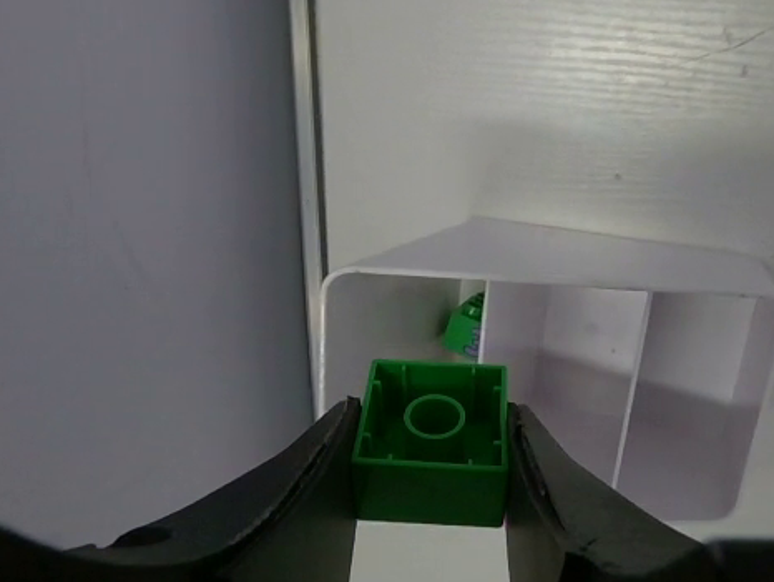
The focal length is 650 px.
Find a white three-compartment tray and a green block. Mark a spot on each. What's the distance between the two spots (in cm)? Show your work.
White three-compartment tray: at (592, 325), depth ≈ 31.6 cm
Green block: at (431, 448), depth ≈ 13.4 cm
Difference across the image ≈ 7.6 cm
Depth difference = 31.6 − 13.4 = 18.2 cm
Total distance = √(difference across the image² + depth difference²) = √(7.6² + 18.2²) = 19.7 cm
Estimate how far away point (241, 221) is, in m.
0.344
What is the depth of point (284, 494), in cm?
9.0
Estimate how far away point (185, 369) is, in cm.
32.1
